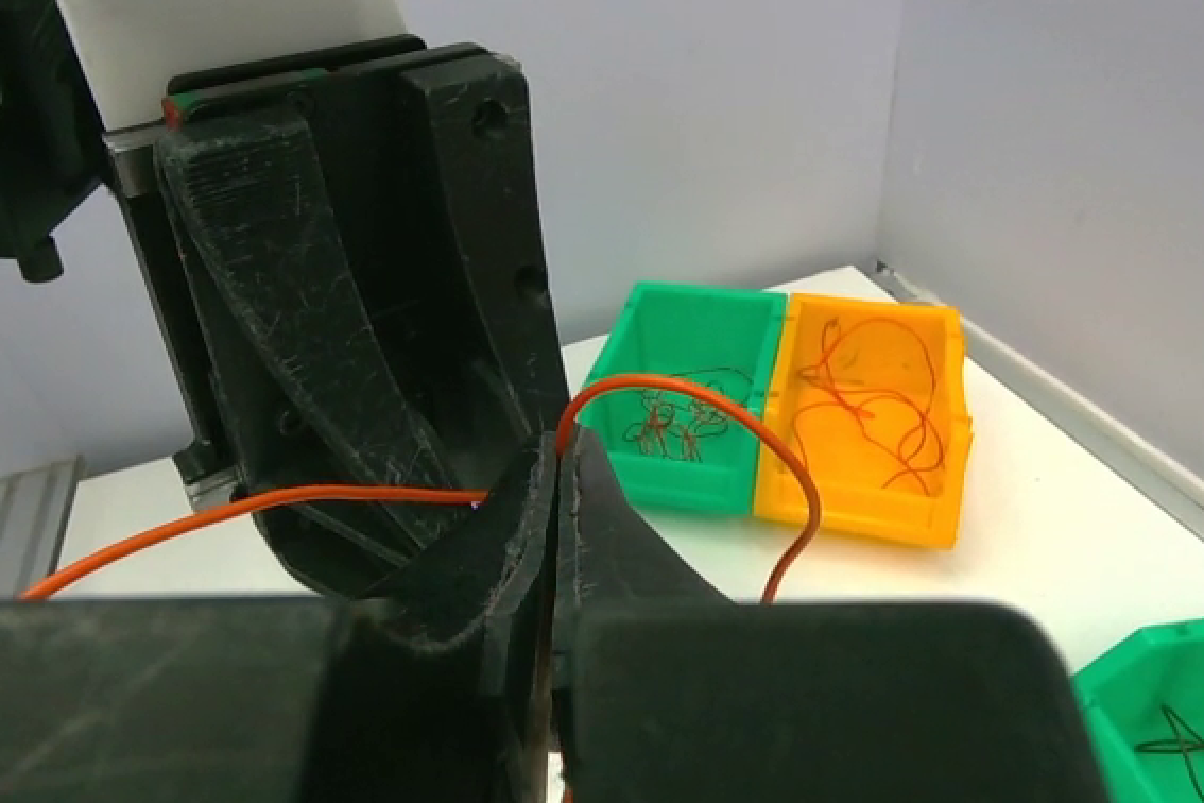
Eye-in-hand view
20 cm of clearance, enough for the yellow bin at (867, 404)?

yes

